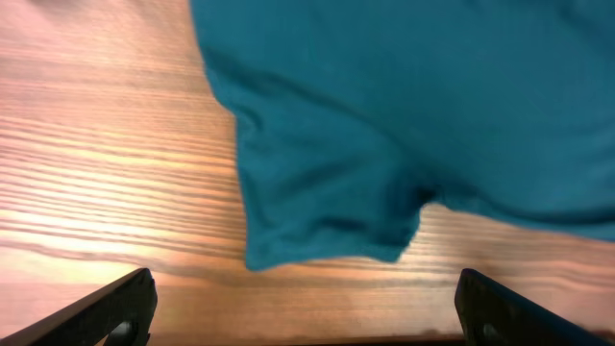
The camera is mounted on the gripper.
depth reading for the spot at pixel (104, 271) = 281 mm
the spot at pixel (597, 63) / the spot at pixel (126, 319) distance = 412 mm
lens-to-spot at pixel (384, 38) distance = 251 mm
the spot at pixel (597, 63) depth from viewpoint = 294 mm
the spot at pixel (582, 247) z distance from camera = 386 mm
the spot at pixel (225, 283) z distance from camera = 310 mm
